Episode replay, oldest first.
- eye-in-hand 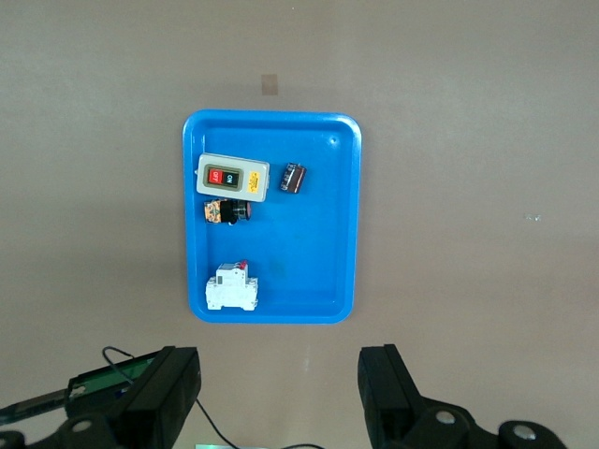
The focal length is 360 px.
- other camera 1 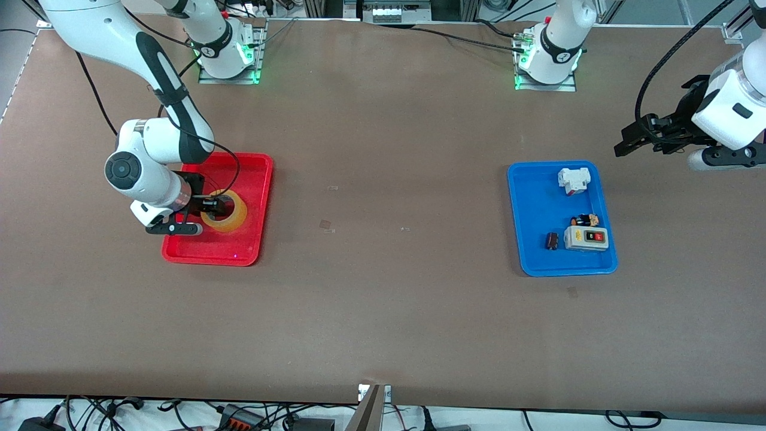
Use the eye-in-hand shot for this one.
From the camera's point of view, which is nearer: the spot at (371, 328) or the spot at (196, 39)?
Closer: the spot at (196, 39)

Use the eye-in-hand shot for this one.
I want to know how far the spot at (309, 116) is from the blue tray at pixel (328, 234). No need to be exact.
Somewhere around 188 millimetres.

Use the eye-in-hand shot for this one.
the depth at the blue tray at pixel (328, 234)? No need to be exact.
It's 594 millimetres away.

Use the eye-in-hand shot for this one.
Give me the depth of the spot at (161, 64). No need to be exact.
The camera is 533 millimetres from the spot at (161, 64).

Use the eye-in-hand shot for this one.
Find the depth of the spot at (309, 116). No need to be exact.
Approximately 530 millimetres.

